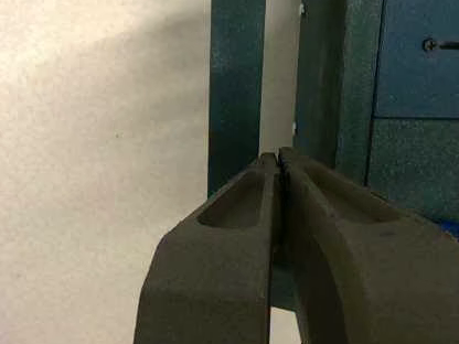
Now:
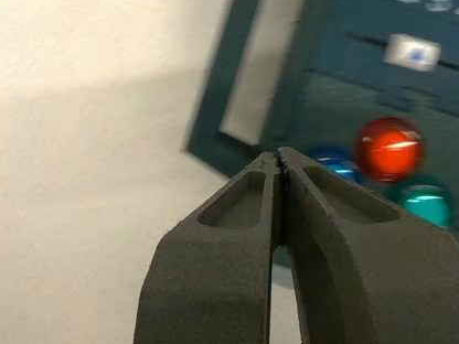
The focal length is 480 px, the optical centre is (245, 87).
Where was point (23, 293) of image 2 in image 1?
out of view
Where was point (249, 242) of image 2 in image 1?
on the gripper
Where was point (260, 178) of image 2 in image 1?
on the gripper
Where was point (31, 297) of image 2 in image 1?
out of view
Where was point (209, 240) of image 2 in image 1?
on the gripper
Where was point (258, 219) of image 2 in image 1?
on the gripper
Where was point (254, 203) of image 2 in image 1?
on the gripper
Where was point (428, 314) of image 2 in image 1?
on the gripper
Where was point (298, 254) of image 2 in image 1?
on the gripper
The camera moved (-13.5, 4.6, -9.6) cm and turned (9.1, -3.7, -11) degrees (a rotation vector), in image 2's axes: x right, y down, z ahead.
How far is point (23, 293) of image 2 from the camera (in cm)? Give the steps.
In image 1: out of view, so can't triangulate
Depth ≈ 33.7 cm
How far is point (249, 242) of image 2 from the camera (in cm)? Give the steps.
In image 1: it moves with the camera, so can't triangulate
Depth ≈ 8.2 cm
